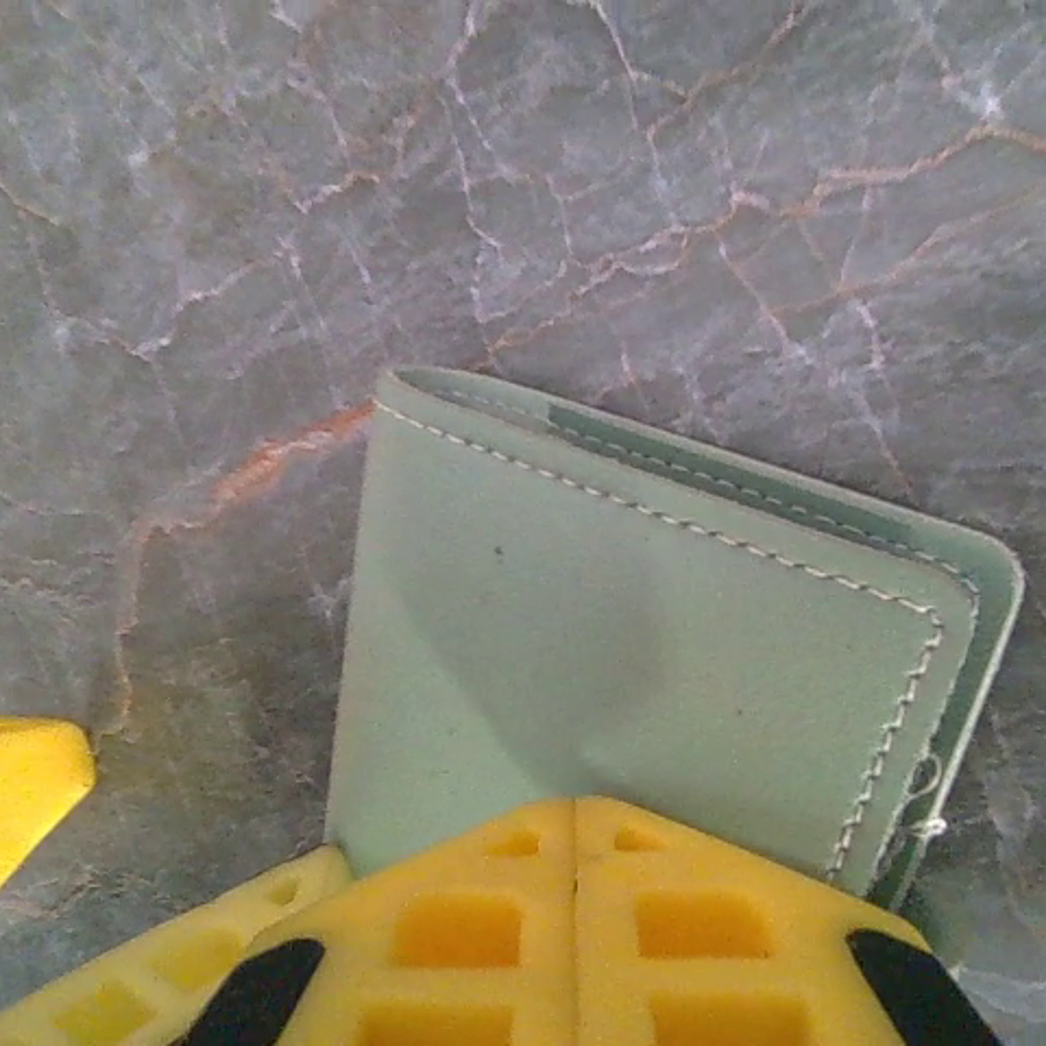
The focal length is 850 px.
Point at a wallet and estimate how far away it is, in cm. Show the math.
Location: (602, 604)
Opposite edges: (349, 615), (984, 696)
Size in the image = √((984 − 349)² + (696 − 615)²) = 640 px
Real size ≈ 7.5 cm
Distance = focal length × real size ÷ size in the image = 850 × 7.5 ÷ 640 = 10.0 cm
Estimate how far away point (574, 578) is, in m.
0.09
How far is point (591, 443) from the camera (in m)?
0.11
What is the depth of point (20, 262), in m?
0.16
